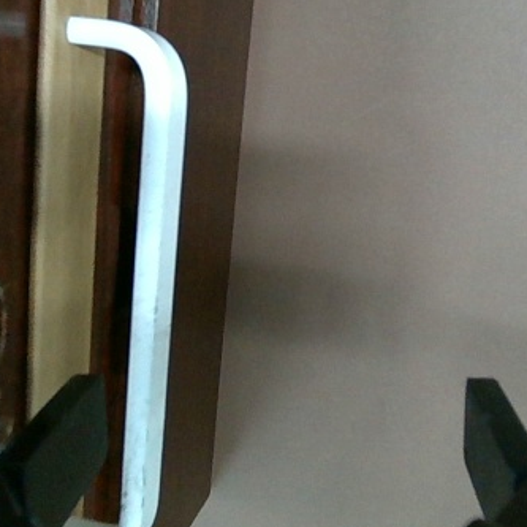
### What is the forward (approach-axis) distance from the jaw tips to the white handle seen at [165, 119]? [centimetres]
0.8 cm

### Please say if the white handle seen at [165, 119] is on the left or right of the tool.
left

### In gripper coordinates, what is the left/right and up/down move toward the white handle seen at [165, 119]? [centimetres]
left: 3.2 cm, then up: 7.8 cm

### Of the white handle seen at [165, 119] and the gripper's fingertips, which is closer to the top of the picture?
the white handle seen at [165, 119]

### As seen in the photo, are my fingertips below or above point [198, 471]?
above

